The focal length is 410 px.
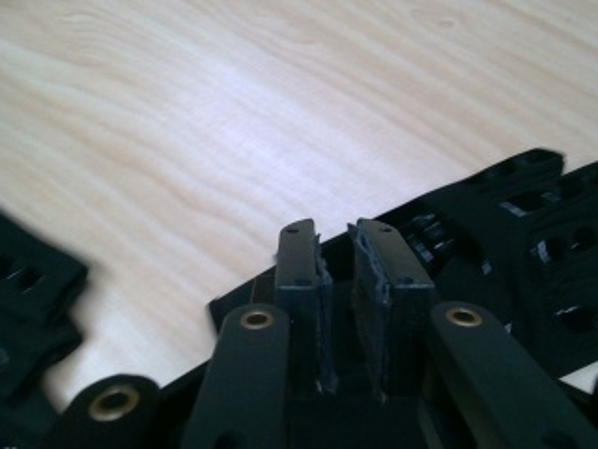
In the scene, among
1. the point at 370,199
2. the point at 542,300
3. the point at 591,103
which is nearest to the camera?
the point at 542,300

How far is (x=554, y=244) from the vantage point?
0.184 metres

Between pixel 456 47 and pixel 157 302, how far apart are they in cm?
22.8

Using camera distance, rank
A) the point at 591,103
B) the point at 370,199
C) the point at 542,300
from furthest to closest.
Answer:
the point at 591,103
the point at 370,199
the point at 542,300

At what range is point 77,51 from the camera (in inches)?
9.77

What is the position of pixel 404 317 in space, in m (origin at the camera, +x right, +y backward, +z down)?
(0.020, -0.076, 0.017)

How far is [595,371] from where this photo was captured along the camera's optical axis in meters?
0.176

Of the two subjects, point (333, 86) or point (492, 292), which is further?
point (333, 86)

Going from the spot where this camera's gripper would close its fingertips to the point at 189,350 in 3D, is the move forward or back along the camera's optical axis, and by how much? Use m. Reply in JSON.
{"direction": "forward", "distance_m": 0.069}

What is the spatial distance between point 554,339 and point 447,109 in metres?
0.133

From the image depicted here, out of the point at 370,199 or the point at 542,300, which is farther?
the point at 370,199

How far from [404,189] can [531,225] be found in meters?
0.061

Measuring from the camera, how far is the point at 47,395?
16.9 centimetres

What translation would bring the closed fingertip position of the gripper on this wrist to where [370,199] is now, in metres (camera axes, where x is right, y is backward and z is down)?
(0.028, -0.098, -0.022)

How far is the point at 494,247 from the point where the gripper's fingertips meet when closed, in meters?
0.106

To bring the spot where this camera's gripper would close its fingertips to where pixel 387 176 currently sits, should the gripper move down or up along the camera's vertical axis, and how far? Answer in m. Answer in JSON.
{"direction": "up", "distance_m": 0.034}

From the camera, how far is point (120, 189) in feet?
0.696

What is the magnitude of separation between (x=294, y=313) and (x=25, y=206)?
19.4 cm

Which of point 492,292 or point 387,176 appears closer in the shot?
point 492,292

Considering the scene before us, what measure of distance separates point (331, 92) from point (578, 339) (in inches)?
6.81

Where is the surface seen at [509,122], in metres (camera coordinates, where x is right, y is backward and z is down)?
(0.119, -0.229, -0.058)

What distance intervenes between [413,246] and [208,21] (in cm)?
19.1

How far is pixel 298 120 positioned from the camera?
0.229 meters

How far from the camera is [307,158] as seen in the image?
220 mm

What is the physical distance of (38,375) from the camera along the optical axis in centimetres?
16.9

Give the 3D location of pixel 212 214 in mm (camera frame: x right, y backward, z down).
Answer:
(-44, -207, -5)

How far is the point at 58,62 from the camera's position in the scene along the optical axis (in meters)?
0.245
